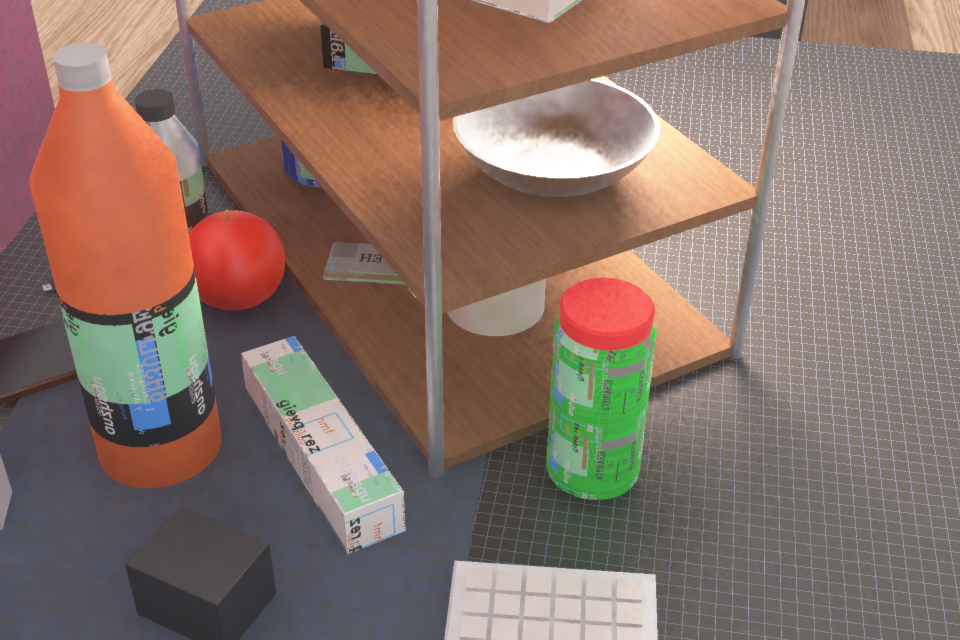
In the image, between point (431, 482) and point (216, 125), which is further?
point (216, 125)

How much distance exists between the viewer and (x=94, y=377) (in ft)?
2.726

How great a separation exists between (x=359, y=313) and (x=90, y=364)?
0.259 m

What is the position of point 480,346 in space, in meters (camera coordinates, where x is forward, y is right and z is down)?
(0.997, 0.000, 0.021)

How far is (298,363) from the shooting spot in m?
0.933

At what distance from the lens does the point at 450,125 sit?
98.5cm

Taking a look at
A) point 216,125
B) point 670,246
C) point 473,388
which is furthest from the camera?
point 216,125

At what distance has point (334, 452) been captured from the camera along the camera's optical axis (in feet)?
2.826

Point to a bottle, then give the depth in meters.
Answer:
[125,279], 0.777 meters

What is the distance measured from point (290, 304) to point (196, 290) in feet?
0.711

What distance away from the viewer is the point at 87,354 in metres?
0.820

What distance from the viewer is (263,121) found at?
4.237 ft

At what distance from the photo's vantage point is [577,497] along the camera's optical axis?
88.7cm

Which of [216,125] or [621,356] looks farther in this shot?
[216,125]

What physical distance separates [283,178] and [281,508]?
41.0 cm

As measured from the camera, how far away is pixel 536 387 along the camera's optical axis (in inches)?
37.77

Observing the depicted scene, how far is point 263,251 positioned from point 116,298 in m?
0.233

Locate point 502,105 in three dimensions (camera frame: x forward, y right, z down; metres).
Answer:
(0.959, 0.017, -0.162)
